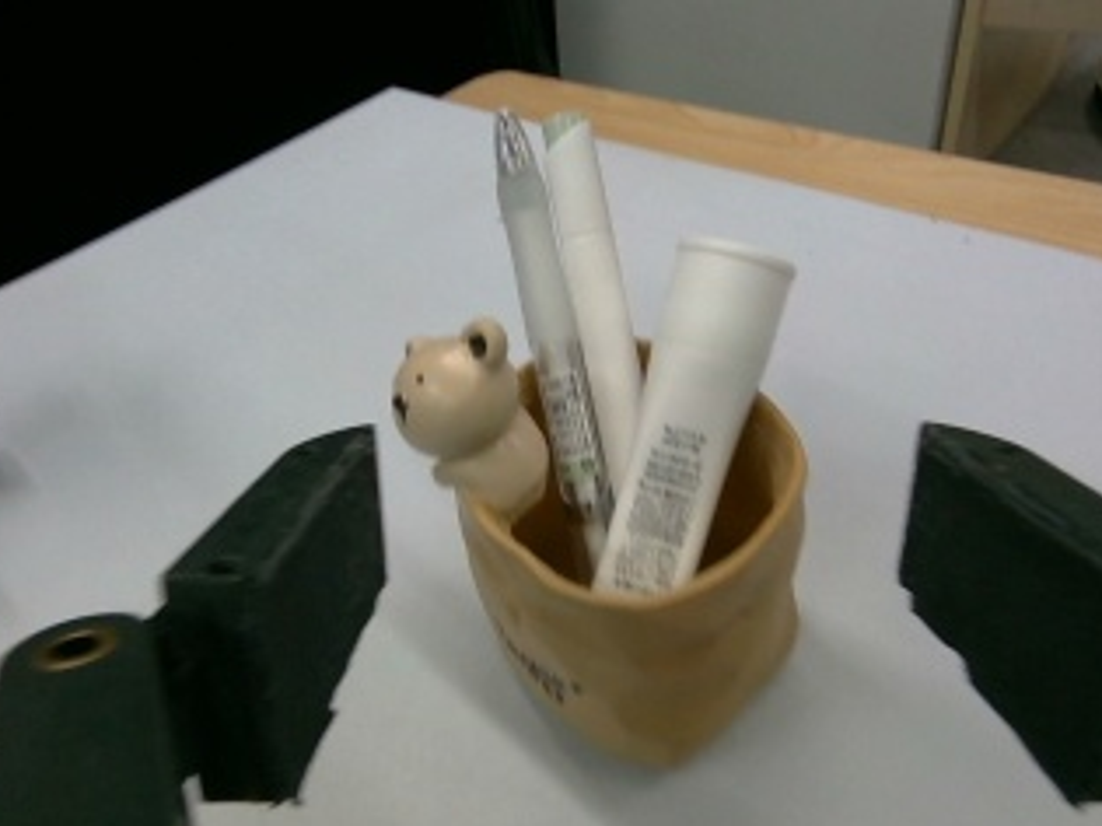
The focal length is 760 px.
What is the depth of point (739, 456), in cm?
17.7
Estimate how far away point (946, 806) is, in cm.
17.2
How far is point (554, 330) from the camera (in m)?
0.166
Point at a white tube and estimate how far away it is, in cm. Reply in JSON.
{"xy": [694, 411], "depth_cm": 15.0}
